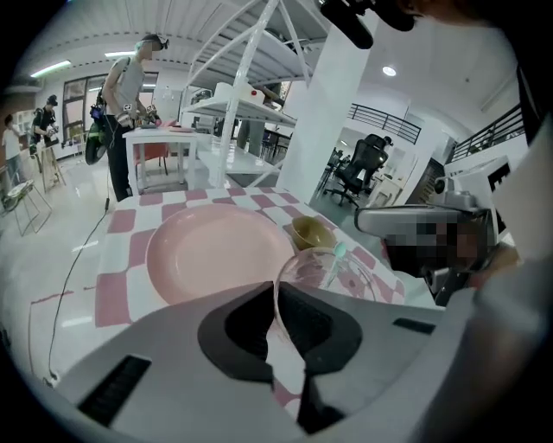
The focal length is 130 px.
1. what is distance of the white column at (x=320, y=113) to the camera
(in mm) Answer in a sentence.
The camera's distance to the white column at (x=320, y=113) comes out to 636 millimeters.
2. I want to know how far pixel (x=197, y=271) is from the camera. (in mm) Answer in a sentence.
Pixel (x=197, y=271) lies at roughly 186 millimeters from the camera.
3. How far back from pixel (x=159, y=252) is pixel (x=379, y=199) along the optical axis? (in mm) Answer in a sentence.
Pixel (x=379, y=199) is more remote from the camera than pixel (x=159, y=252) by 2344 millimeters.
